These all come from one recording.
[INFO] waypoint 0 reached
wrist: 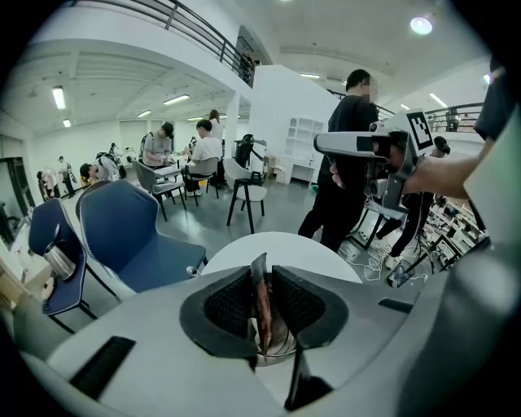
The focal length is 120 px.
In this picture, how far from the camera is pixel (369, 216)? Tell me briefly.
The camera is 2.27 m from pixel (369, 216).
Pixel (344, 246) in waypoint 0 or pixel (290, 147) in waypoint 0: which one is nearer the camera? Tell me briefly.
Going with pixel (344, 246) in waypoint 0.
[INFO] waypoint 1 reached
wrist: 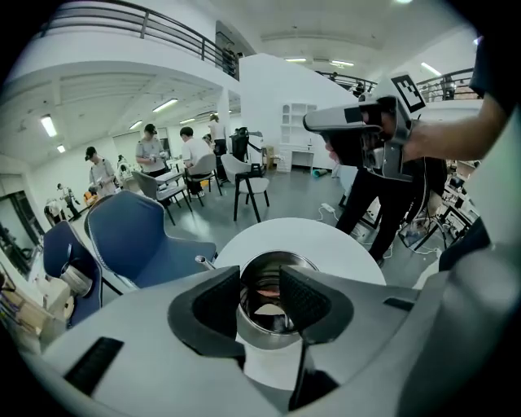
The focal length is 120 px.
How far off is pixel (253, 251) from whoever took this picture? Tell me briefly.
Roughly 0.39 m.
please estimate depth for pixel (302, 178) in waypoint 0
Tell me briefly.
The depth is 3.88 m.
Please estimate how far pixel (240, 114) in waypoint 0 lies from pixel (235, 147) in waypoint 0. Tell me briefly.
It comes to 3.61 m.
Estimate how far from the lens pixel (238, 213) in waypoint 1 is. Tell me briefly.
1.86 m.
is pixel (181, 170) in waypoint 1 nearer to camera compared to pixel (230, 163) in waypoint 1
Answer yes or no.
No
